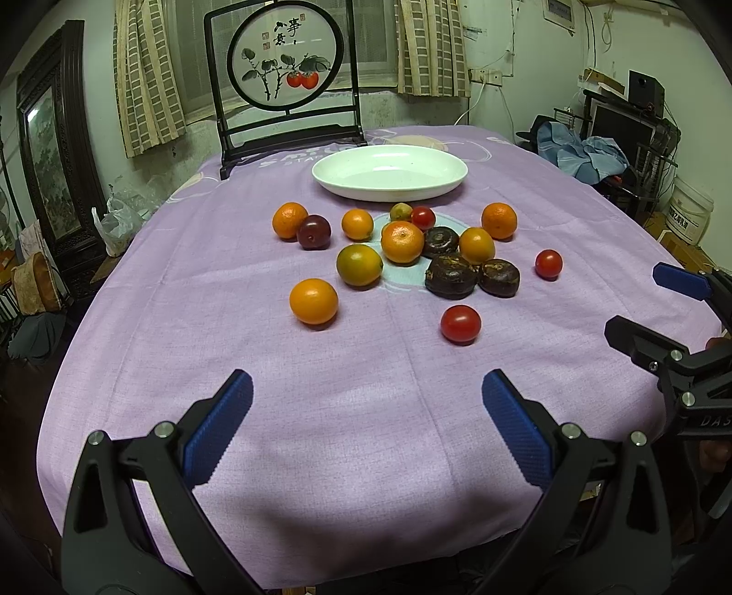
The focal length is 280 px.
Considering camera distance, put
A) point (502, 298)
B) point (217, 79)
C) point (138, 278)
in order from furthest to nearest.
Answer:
point (217, 79), point (138, 278), point (502, 298)

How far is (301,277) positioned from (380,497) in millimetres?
210

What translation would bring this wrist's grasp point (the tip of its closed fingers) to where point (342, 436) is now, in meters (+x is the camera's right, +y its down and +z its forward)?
(-0.014, 0.054, 0.024)

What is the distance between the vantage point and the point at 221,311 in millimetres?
244

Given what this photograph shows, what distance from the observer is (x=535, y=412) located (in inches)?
2.86

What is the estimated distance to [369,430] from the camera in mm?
157

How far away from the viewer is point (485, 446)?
137 mm

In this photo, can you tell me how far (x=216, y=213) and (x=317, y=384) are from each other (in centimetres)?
35.3

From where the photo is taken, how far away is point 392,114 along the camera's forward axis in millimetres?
1144

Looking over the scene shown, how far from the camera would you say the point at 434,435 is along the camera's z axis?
0.149 meters

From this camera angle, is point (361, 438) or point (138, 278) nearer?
point (361, 438)

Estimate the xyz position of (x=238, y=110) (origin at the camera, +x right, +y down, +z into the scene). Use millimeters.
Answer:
(-580, -816, 989)

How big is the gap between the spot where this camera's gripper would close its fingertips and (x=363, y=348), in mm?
78

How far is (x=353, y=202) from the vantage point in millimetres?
390

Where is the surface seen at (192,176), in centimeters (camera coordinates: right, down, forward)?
(-44.3, -29.0, 57.8)

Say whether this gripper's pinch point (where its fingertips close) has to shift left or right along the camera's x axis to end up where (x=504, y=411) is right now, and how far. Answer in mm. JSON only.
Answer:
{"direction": "right", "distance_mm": 50}

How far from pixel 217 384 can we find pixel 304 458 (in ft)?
0.303

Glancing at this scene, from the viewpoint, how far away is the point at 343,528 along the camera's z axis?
109mm

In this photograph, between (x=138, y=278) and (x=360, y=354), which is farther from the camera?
(x=138, y=278)

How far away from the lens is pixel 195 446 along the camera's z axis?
0.060m

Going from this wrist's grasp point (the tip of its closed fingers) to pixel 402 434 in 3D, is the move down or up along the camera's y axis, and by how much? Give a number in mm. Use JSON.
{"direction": "down", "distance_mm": 51}

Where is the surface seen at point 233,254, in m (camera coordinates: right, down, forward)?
(-0.161, -0.044, 0.313)

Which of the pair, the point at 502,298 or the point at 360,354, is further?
the point at 502,298

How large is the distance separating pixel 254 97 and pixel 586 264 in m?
0.760

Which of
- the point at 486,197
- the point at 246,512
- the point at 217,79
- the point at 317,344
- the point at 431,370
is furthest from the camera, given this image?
the point at 217,79

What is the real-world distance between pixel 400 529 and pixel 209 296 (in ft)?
0.869

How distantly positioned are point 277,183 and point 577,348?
0.511 m
